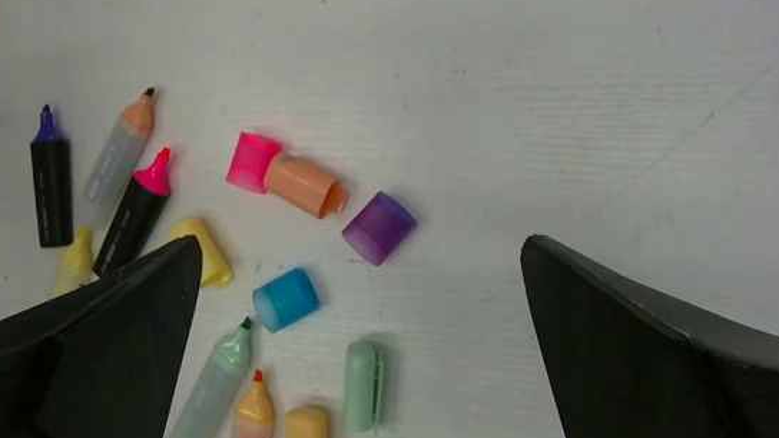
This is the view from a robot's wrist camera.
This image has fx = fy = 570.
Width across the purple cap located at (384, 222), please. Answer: around 3.2 centimetres
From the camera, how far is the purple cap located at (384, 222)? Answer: around 28.3 centimetres
